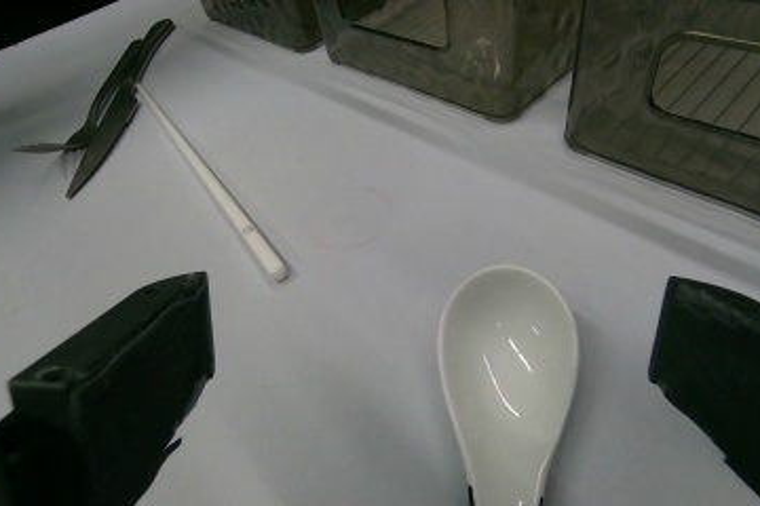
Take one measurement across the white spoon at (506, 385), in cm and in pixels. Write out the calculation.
Actual size ~ 3.9 cm
Edge pixels: (442, 385), (575, 385)
Size in pixels = 575 - 442 = 133 px
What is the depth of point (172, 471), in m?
0.152
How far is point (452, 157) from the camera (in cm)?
22.6
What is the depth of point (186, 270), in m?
0.211
